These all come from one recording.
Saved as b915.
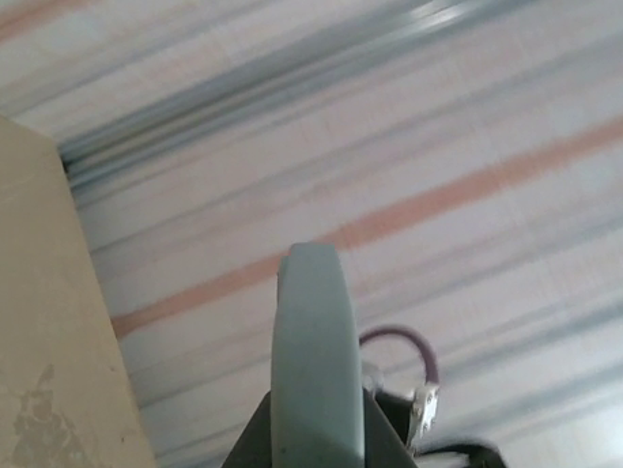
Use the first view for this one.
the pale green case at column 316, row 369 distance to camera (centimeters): 7.2
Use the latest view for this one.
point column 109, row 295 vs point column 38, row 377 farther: point column 109, row 295
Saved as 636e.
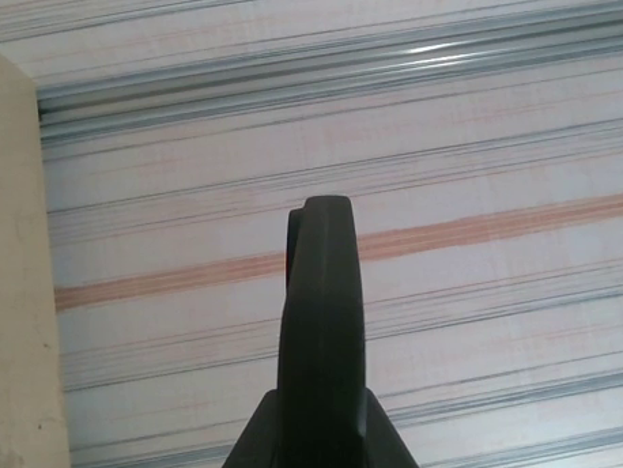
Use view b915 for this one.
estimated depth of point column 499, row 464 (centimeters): 28.4
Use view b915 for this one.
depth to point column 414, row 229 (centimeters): 74.7
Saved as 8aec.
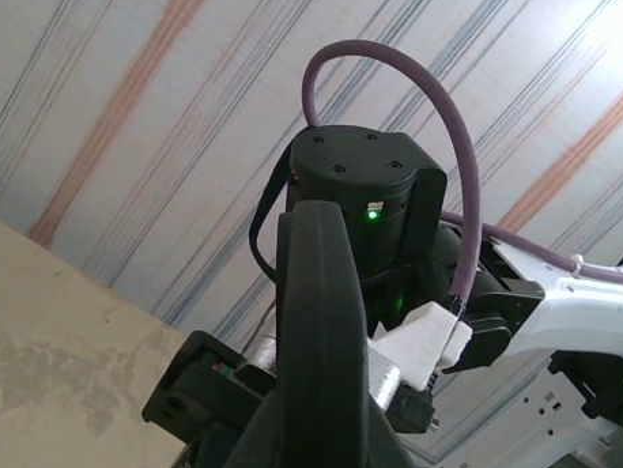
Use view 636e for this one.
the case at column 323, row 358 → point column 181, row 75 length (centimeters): 70.2
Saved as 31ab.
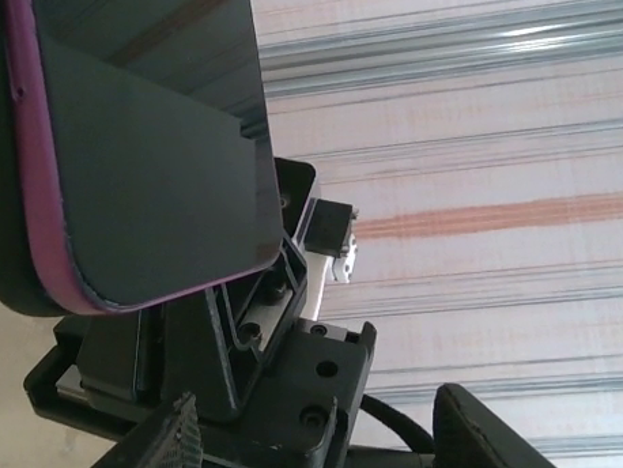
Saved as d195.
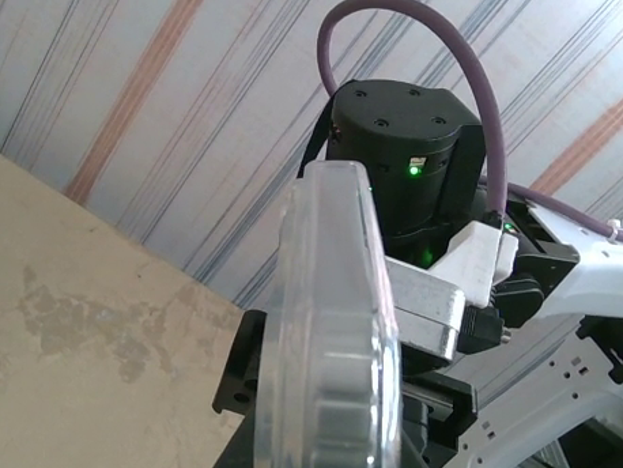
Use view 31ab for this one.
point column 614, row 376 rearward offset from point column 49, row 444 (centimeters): 19.9
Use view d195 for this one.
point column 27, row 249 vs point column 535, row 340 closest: point column 27, row 249
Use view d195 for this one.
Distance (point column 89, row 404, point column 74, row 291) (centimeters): 14.5
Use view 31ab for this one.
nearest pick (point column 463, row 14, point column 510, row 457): point column 510, row 457
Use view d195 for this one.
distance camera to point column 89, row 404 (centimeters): 50.5
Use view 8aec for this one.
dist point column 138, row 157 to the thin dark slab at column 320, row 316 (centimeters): 69.4
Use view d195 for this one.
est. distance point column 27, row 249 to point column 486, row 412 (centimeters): 52.5
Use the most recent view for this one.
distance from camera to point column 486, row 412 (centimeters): 52.2
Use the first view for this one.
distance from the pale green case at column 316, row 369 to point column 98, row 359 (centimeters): 64.8
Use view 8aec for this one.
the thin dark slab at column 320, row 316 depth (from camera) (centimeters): 7.0
